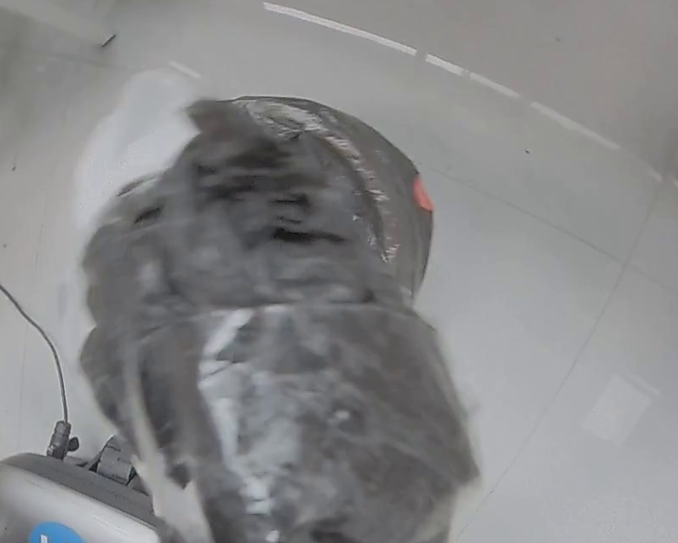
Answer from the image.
The range from the camera to the spot at (537,205) is 21.2 inches.
Looking at the spot at (276,26) and the spot at (52,314), what sits nearer the lens is the spot at (276,26).
The range from the camera to the spot at (464,194) is 21.4 inches.
The spot at (480,355) lies at roughly 22.6 inches from the camera.
